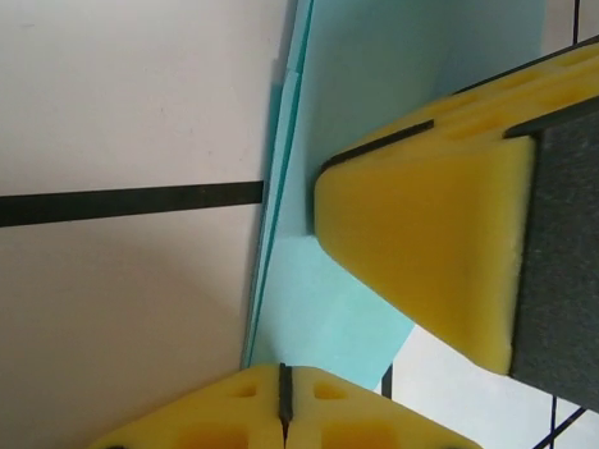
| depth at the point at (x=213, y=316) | 86 millimeters. |
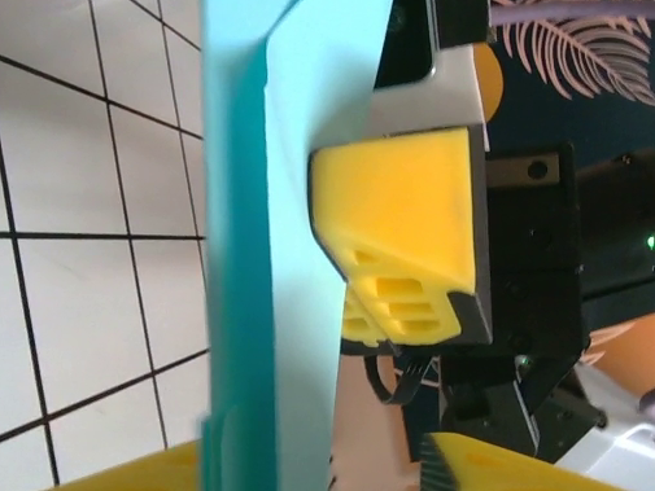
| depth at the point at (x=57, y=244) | 303 millimeters. |
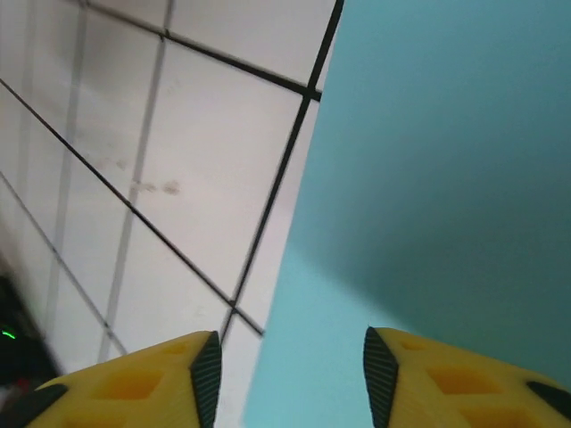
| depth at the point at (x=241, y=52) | 147 millimeters. |
